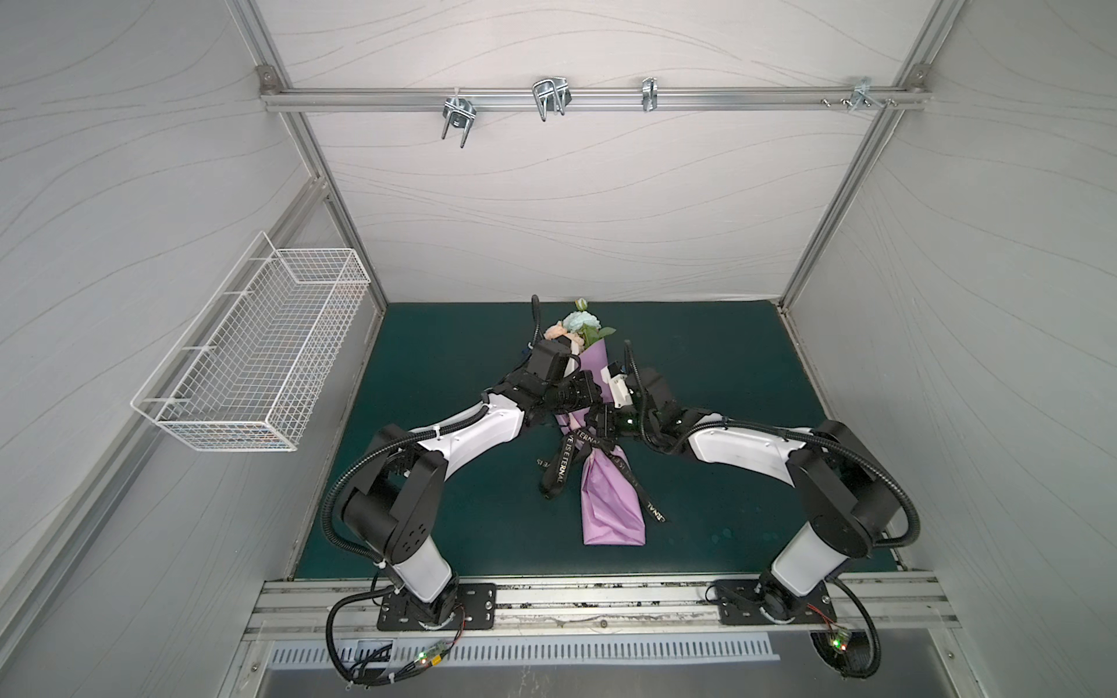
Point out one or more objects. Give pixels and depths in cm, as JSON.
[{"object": "white vent grille strip", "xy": [287, 652], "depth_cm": 70.9}, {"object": "white wire basket", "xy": [249, 372], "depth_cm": 69.4}]
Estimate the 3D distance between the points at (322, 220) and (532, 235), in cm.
49.2
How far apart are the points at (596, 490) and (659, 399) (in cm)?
27.3
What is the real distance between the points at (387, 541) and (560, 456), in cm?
47.2
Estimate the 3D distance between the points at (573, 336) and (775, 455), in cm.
63.9
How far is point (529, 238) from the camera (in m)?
1.095
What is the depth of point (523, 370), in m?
0.712
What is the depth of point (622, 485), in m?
0.858
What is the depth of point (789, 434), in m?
0.526
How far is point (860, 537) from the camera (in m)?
0.455
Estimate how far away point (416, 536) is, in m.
0.471
